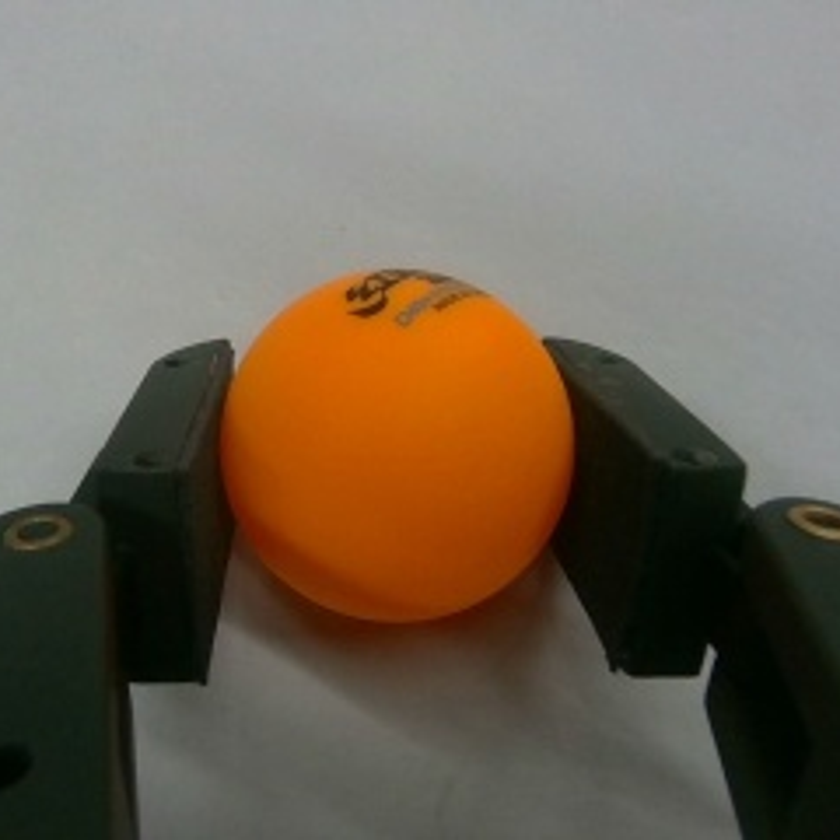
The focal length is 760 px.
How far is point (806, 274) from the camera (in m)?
0.12
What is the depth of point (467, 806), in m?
0.09
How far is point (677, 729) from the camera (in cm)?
9.5
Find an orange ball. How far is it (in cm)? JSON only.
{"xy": [397, 439], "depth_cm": 7.7}
